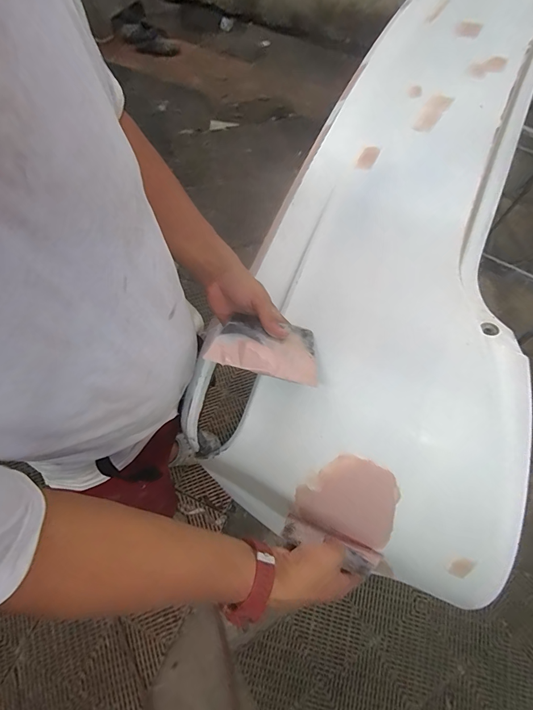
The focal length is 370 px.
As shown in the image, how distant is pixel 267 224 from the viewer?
5.832ft

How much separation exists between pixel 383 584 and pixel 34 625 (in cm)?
113.2

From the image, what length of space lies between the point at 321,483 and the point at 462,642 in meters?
1.15

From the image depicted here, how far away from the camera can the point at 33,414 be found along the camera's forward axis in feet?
0.95

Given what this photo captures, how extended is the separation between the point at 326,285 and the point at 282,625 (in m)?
1.16

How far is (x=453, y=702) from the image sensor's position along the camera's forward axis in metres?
1.12

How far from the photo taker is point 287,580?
0.38m

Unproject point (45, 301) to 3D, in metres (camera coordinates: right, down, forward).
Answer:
(-0.154, -0.037, 0.254)

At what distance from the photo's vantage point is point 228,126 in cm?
202.2

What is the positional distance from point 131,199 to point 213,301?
0.23 meters

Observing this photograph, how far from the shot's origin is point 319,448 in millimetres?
500

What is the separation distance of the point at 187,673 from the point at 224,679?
119 millimetres

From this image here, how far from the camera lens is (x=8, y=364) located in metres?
0.24

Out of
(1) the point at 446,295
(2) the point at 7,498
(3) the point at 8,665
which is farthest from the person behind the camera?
(3) the point at 8,665

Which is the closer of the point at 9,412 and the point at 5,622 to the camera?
the point at 9,412

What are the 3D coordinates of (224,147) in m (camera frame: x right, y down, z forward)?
(-0.224, -1.097, 1.931)

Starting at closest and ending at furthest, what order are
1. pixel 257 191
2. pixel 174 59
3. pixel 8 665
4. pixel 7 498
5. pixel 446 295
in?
pixel 7 498
pixel 446 295
pixel 8 665
pixel 257 191
pixel 174 59

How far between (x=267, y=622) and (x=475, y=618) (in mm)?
681

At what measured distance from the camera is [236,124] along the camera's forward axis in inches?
80.44

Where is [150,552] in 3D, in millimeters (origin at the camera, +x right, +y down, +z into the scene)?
(-100, 170, 314)

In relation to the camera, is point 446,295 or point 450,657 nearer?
point 446,295

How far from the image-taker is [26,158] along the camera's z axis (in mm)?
212
